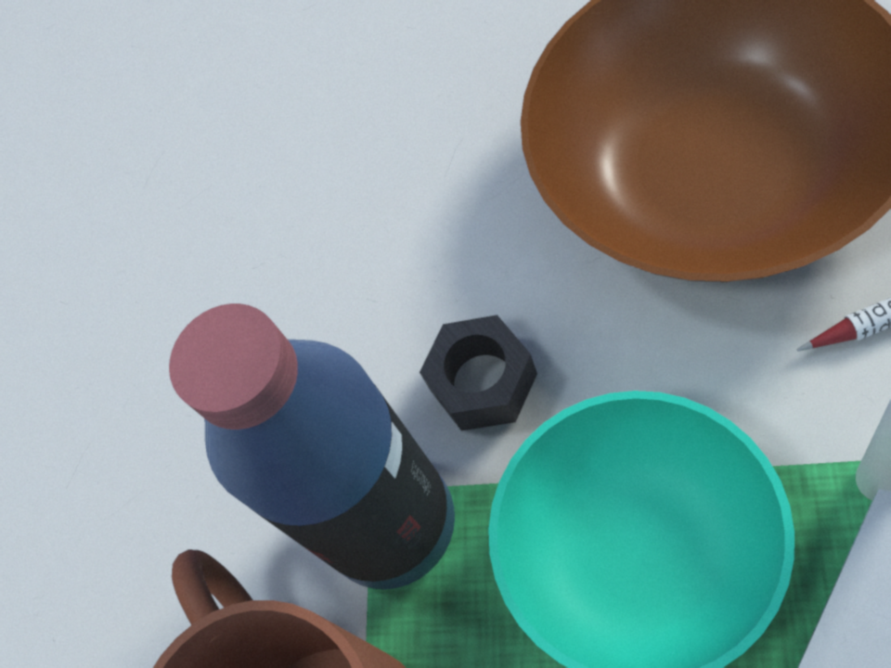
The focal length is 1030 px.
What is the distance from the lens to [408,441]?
1.103 feet

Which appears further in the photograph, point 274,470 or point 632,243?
point 632,243

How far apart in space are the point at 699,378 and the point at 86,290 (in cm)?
28.1

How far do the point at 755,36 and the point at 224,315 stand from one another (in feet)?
0.947

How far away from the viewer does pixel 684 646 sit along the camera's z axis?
1.145ft

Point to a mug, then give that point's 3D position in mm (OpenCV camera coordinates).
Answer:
[254,627], at (-61, 94, 330)

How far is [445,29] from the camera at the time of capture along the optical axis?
0.502m

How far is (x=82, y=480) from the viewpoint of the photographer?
1.440 feet

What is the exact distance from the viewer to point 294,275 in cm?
46.0

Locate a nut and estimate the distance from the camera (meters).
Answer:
(466, 348), 0.415 meters

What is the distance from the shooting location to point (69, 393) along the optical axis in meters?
0.459

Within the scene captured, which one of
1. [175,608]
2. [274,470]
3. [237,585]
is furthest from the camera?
[175,608]

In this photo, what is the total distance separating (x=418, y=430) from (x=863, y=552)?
17.1 cm

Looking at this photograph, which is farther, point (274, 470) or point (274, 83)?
point (274, 83)

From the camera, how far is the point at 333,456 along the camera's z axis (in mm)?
286

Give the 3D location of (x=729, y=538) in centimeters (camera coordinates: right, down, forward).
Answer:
(10.1, 7.3, 36.5)

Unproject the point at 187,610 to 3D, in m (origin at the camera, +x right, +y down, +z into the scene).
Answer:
(-0.082, 0.087, 0.326)

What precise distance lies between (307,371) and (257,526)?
6.11 inches

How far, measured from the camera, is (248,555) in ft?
1.340
